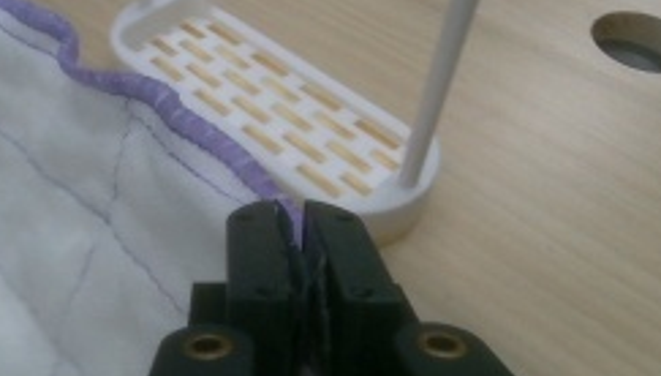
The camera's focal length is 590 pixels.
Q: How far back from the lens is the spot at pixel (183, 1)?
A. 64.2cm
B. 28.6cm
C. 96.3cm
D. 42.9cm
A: B.
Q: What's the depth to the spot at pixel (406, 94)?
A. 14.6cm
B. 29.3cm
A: B.
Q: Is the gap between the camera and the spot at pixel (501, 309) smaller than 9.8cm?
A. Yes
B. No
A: B.
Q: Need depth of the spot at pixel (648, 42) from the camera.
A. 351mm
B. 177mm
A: A.
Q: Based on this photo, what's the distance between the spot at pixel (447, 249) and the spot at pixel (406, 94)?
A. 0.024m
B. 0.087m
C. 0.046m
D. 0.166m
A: B.
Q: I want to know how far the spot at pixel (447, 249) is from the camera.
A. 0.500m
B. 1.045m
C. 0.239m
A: C.
